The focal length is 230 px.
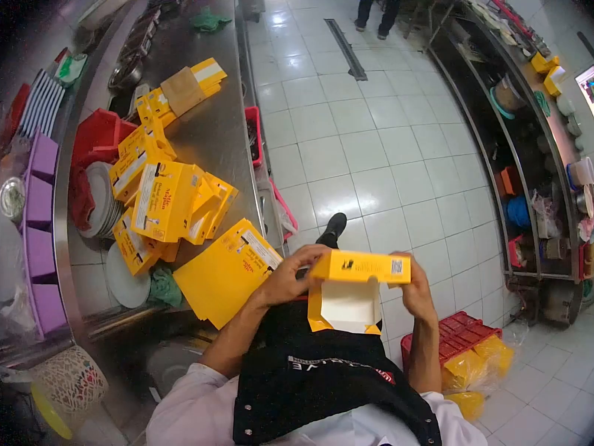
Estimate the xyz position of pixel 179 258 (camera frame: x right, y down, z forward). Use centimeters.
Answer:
(-36.5, 10.8, 63.4)

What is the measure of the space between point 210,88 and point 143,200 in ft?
1.588

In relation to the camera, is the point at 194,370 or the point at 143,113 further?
the point at 143,113

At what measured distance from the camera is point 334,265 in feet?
1.160

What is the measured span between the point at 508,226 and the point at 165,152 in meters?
2.207

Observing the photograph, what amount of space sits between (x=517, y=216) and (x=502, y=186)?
0.936 ft

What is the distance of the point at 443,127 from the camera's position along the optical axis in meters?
1.449

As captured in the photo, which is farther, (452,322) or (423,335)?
(452,322)

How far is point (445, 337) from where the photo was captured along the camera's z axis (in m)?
1.078

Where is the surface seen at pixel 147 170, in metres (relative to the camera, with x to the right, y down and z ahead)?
(-0.310, -0.109, 0.388)

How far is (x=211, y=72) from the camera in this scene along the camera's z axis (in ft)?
2.132

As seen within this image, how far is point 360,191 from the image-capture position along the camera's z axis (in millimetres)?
1459

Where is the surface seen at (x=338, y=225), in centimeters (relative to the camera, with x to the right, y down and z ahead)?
(25.6, 1.5, 140.1)

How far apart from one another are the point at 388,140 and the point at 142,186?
1545mm

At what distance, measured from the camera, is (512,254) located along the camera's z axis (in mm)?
1210

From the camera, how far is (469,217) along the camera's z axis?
1.391 metres

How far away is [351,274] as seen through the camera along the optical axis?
1.168 ft

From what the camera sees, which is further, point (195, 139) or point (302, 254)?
point (195, 139)

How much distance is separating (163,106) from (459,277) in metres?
2.019

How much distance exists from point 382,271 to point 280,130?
137.7 cm

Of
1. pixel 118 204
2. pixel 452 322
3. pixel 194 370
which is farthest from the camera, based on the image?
pixel 452 322

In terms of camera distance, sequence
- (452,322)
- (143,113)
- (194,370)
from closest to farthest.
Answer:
(194,370) → (143,113) → (452,322)

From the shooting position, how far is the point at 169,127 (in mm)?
735
